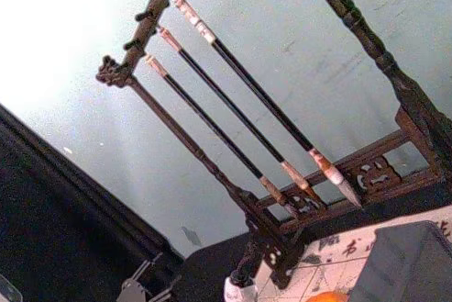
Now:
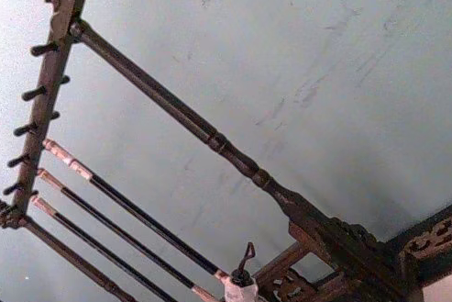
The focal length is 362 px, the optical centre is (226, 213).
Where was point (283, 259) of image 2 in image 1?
[379, 145]
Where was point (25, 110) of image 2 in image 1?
out of view
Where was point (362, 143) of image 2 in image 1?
out of view
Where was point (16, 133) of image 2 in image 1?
out of view
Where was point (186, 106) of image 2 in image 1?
out of view
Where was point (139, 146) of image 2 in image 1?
[244, 20]
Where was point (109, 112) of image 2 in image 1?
out of view
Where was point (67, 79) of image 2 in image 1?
out of view
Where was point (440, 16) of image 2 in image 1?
out of view
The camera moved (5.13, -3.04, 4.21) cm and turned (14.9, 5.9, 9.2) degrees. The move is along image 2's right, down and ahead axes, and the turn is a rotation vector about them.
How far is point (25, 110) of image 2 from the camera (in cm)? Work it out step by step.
Same point in image 1: out of view, so can't triangulate
Estimated depth ~ 47.3 cm
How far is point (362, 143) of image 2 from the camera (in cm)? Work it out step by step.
Same point in image 1: out of view, so can't triangulate
Estimated depth ~ 33.4 cm
